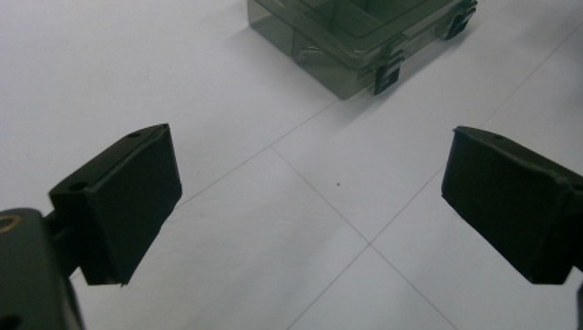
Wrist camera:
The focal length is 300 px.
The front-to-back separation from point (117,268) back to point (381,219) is 123 millimeters.
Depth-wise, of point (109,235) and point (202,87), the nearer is point (109,235).
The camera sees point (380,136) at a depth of 226 millimeters.
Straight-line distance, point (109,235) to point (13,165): 183 millimeters.
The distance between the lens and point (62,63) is 236 millimeters.
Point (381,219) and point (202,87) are 167 millimeters apart.
